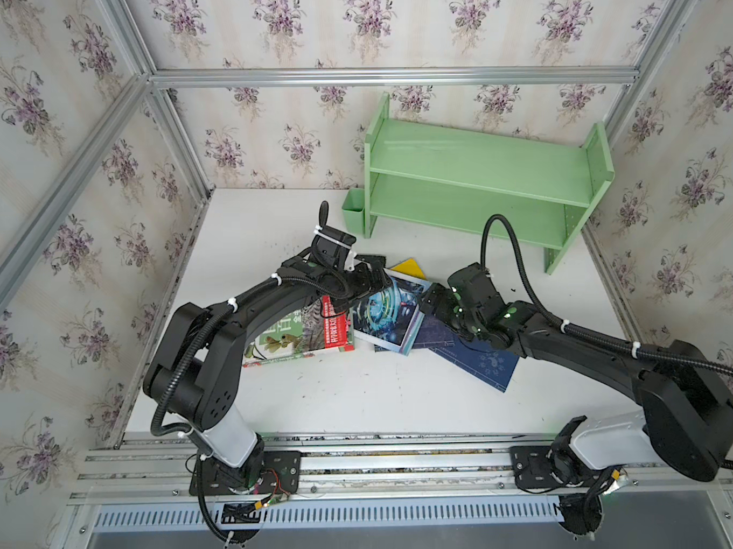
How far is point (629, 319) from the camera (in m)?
1.01
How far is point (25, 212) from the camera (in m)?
0.65
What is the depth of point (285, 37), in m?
0.96
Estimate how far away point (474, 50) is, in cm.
97.9
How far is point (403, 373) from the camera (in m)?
0.87
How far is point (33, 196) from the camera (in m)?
0.66
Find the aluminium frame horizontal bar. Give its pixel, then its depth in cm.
(315, 77), 101.8 cm
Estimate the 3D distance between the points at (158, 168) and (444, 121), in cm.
79.0
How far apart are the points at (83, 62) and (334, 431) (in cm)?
88.8
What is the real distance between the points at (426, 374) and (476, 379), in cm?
11.1
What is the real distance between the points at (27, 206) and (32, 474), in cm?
44.2
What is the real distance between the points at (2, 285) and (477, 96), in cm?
105.5
